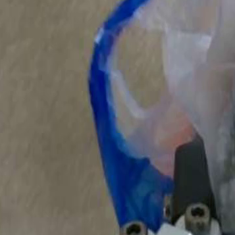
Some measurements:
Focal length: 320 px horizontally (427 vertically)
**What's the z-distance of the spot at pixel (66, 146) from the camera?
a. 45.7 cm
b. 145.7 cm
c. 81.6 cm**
a

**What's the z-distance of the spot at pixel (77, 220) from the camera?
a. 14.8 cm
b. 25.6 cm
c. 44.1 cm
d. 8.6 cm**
c

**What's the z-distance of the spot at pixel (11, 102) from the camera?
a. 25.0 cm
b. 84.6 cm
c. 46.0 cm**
c

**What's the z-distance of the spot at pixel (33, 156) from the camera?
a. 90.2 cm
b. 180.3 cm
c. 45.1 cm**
c

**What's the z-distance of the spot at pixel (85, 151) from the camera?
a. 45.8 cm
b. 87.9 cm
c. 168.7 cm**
a

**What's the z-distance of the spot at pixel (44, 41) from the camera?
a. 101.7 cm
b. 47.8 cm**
b

